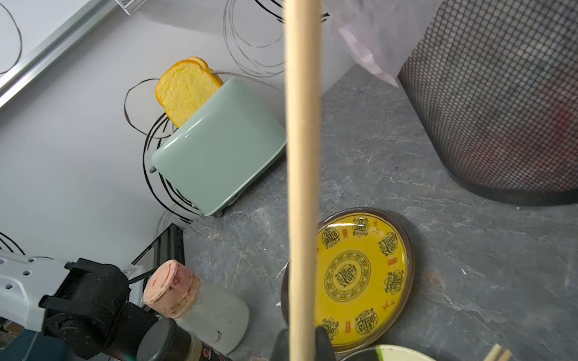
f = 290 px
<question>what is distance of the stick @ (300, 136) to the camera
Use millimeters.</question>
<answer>45 millimeters.</answer>
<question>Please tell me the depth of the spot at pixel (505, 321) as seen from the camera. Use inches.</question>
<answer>About 7.8 inches from the camera.</answer>
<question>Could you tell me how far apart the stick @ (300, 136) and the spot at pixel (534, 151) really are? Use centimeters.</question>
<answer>Looks like 22.9 centimeters.</answer>
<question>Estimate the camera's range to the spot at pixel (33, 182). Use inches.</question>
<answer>I'd say 23.4 inches.</answer>
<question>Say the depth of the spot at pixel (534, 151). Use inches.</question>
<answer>The spot at pixel (534, 151) sits about 7.7 inches away.</answer>
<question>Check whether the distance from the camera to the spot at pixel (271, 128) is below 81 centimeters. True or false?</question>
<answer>True</answer>
